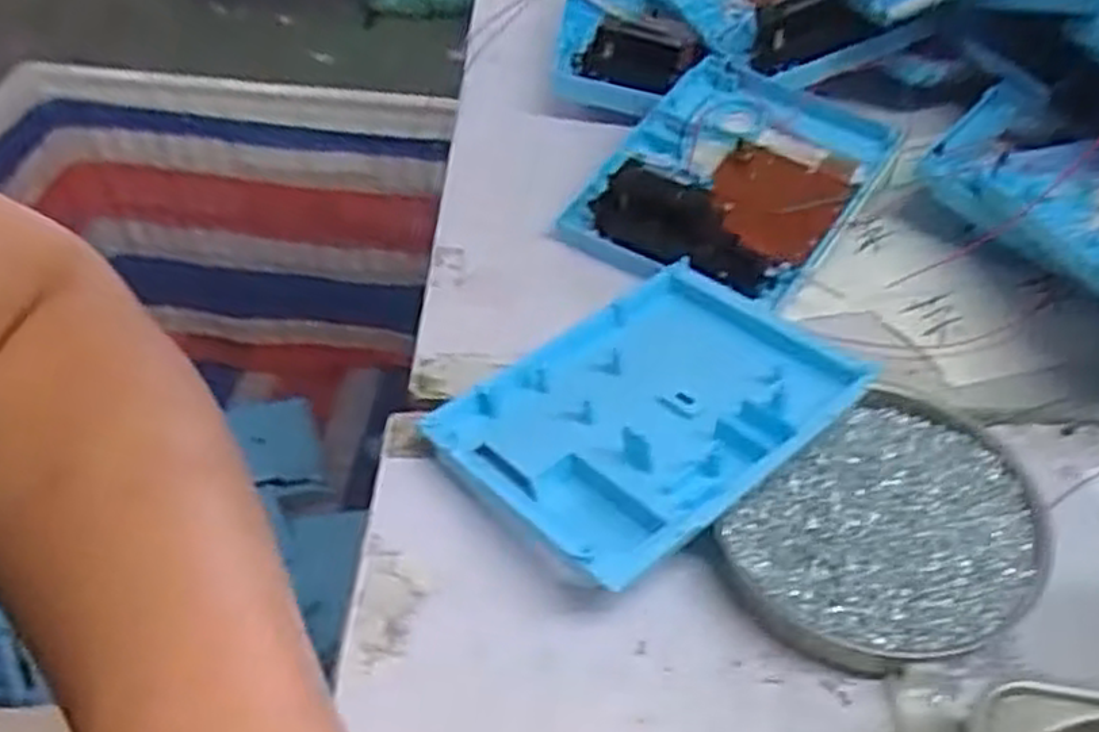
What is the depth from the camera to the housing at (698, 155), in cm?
52.7
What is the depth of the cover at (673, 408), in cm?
41.2
